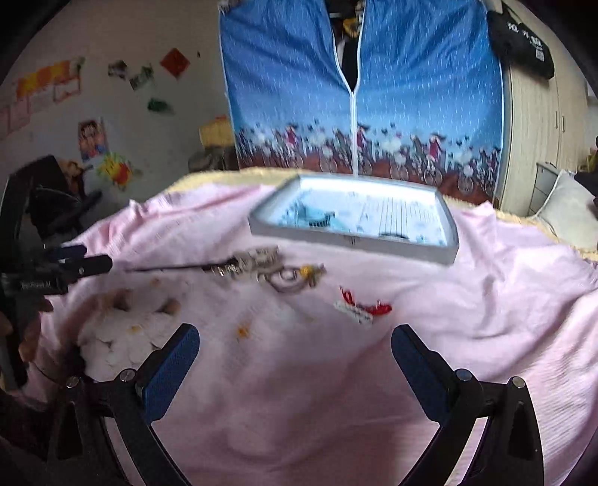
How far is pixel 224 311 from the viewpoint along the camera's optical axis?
203 millimetres

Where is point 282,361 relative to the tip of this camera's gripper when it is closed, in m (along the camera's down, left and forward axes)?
(0.042, 0.011, 0.036)

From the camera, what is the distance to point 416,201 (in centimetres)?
45.2

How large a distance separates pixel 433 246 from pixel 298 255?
19.7 cm

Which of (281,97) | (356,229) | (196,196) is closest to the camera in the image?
(356,229)

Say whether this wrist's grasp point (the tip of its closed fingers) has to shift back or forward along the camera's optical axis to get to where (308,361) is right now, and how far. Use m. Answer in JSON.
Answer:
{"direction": "forward", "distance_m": 0.038}

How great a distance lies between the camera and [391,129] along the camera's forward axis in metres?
0.866

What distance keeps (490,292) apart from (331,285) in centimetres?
21.5

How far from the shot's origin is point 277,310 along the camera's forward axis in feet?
0.698

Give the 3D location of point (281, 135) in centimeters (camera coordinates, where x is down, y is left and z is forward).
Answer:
(-68.3, 7.9, 112.8)

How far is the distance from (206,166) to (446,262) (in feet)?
4.791

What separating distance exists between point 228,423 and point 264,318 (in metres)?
0.099

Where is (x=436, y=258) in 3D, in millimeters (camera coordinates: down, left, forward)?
(-3, -203, 286)

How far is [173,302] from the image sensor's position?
0.216m

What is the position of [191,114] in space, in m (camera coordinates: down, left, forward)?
(-1.627, 1.170, 2.002)

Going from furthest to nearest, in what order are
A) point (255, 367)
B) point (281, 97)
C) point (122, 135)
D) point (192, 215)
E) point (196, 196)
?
point (122, 135), point (281, 97), point (196, 196), point (192, 215), point (255, 367)

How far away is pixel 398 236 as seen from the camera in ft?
1.154

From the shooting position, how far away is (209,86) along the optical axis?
2028mm

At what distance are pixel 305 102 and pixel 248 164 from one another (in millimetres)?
546

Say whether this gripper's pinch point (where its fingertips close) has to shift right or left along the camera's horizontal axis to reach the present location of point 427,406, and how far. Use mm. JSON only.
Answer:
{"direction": "right", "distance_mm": 47}

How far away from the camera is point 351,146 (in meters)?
1.005

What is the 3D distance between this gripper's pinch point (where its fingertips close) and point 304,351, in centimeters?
5.9

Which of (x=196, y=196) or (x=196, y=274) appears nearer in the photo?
(x=196, y=274)

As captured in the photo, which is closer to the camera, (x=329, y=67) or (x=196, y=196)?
(x=196, y=196)

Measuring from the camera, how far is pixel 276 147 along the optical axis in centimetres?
118.2

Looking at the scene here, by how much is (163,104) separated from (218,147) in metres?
1.157

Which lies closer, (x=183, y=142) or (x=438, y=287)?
(x=438, y=287)
